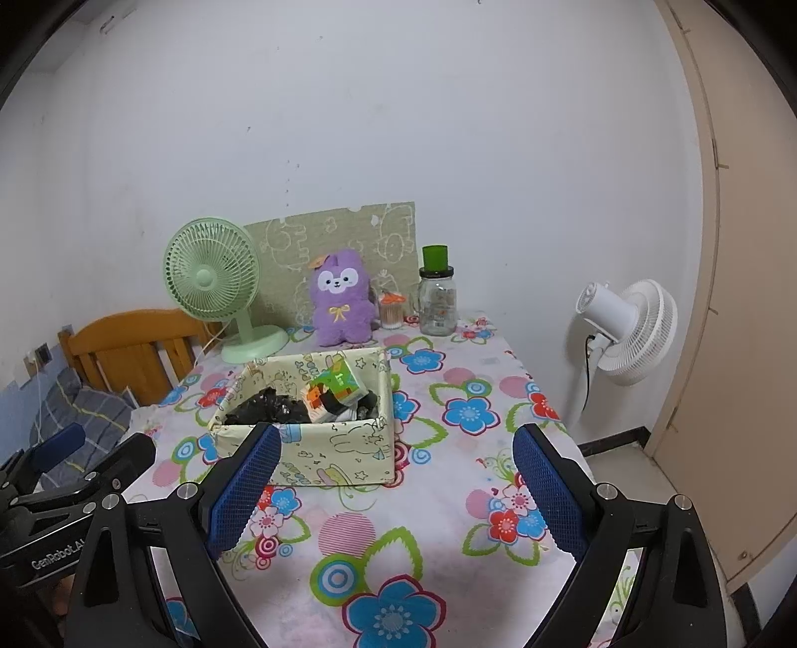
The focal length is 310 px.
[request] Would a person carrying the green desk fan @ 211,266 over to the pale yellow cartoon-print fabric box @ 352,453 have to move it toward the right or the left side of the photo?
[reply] Right.
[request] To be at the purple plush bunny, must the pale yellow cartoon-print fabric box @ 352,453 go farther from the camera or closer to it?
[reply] Farther.
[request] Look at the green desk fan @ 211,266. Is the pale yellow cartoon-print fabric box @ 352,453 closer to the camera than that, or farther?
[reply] Closer.
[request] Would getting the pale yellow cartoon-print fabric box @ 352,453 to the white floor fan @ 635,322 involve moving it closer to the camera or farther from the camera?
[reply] Farther.
